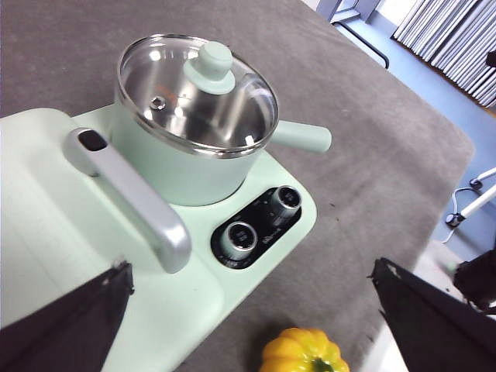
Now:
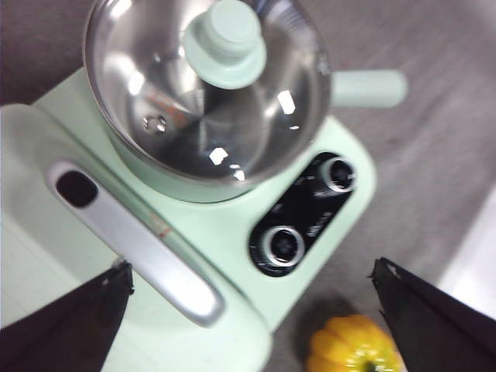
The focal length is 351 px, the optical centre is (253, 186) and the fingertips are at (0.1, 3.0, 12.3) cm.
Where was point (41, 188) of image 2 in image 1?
[56, 157]
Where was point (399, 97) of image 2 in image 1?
[328, 146]
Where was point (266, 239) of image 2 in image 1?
[226, 229]
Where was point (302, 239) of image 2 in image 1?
[257, 235]
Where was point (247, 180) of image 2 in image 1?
[215, 148]
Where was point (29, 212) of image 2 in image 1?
[42, 170]
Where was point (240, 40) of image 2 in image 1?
[221, 58]
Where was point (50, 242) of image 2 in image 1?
[61, 201]
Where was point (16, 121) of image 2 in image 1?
[49, 116]
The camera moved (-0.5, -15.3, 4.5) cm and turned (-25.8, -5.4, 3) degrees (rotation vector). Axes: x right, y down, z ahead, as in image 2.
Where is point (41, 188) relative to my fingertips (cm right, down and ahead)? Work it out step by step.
Same point in image 1: (56, 157)
Lens distortion: small
Corrected for the turn = (56, 157) rotated by (25.8, 5.4, -3) degrees = (68, -3)
Shift in y = -3 - 188 = -191 px
Pixels from centre = -3 - 186 = -189 px
Depth = (focal length × move down - pixels from centre × move ahead) / shift = (351 × (-15.3) - (-189) × 4.5) / (-191) = (-5370.3 - (-850.5)) / (-191) = -4519.8 / (-191) = 23.7 cm
Right of the camera = (x - centre x) × depth / focal length = (41 - 253) × 23.7 / 351 = -14.3 cm
Down from the camera = (y - centre y) × depth / focal length = (188 - 186) × 23.7 / 351 = 0.1 cm
From the fingertips = (right, down, depth) - fingertips = (-14.3, 0.1, 23.7) - (0.1, 3.0, 12.3) = (-14.4, -2.9, 11.4) cm
Would closing now pinch that exact spot? no
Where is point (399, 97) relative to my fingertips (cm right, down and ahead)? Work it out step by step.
Same point in image 1: (328, 146)
Lens distortion: small
Corrected for the turn = (328, 146) rotated by (25.8, 5.4, -3) degrees = (374, -46)
Shift in y = -46 - 97 = -143 px
Pixels from centre = -46 - 186 = -232 px
Depth = (focal length × move down - pixels from centre × move ahead) / shift = (351 × (-15.3) - (-232) × 4.5) / (-143) = (-5370.3 - (-1044)) / (-143) = -4326.3 / (-143) = 30.3 cm
Right of the camera = (x - centre x) × depth / focal length = (399 - 253) × 30.3 / 351 = 12.6 cm
Down from the camera = (y - centre y) × depth / focal length = (97 - 186) × 30.3 / 351 = -7.7 cm
From the fingertips = (right, down, depth) - fingertips = (12.6, -7.7, 30.3) - (0.1, 3.0, 12.3) = (12.5, -10.7, 18.0) cm
Would closing now pinch that exact spot? no
